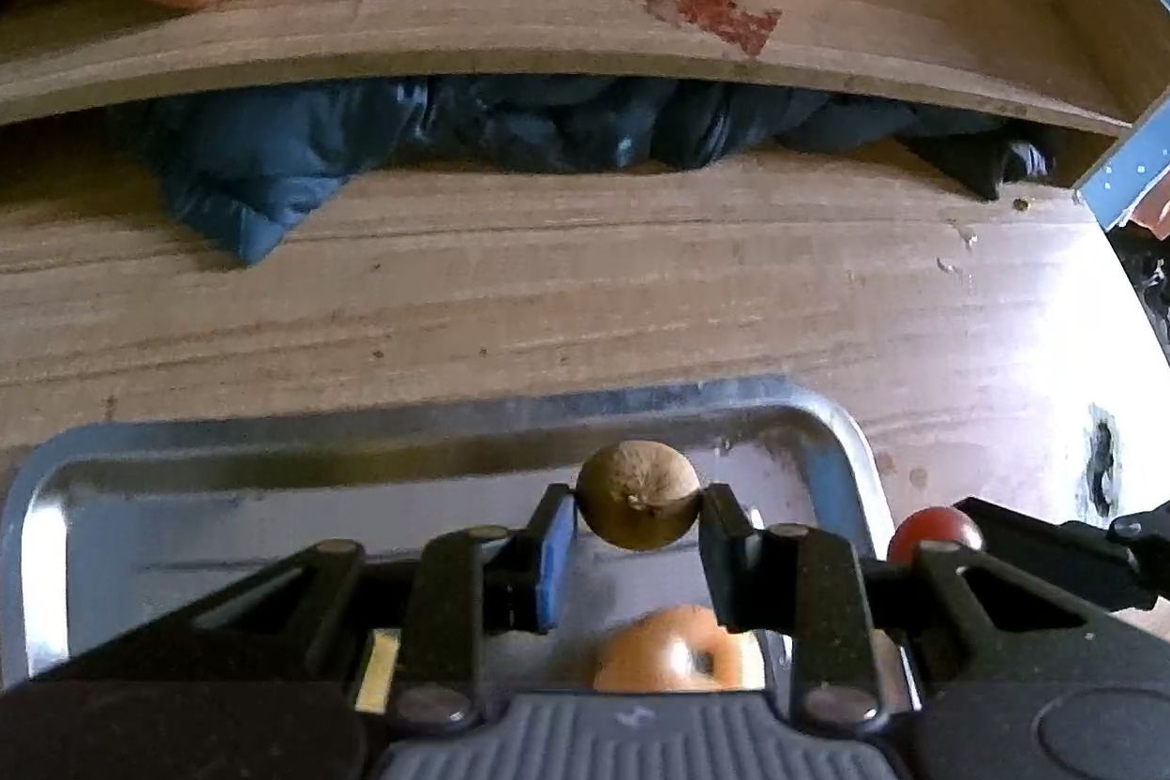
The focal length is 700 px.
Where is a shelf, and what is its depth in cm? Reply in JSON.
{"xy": [442, 22], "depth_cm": 21.8}
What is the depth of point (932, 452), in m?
0.268
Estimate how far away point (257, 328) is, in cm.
22.0
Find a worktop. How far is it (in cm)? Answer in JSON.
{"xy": [536, 292], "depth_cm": 25.6}
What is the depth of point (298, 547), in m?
0.190
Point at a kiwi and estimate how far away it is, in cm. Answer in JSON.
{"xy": [638, 494], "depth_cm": 14.4}
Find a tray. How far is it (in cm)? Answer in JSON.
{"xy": [404, 432], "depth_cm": 20.4}
